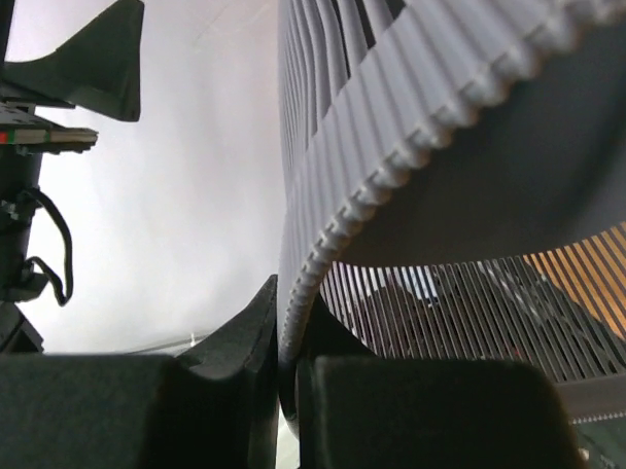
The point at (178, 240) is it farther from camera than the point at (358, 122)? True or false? true
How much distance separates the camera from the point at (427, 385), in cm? roughly 3.3 cm
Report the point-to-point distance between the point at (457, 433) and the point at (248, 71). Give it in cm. roughly 52.5 cm
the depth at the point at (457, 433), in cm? roughly 3.0 cm
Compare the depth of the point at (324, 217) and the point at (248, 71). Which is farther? the point at (248, 71)
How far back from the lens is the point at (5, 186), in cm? roughly 22.7 cm
